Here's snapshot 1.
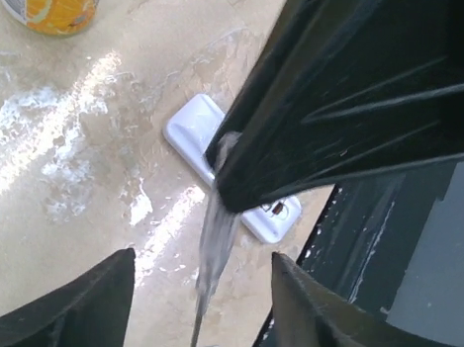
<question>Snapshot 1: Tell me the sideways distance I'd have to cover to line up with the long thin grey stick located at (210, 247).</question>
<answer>right: 4 millimeters</answer>
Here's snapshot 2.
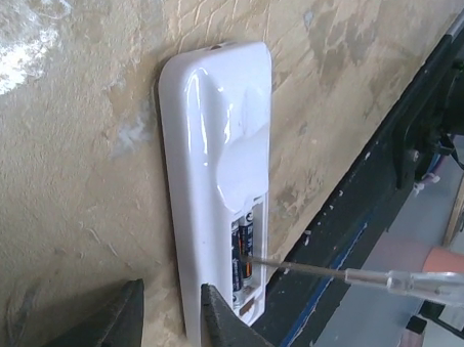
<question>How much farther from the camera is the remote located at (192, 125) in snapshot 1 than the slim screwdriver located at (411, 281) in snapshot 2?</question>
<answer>143 millimeters</answer>
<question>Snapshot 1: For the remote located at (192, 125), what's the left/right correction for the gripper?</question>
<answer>left: 13 millimeters</answer>
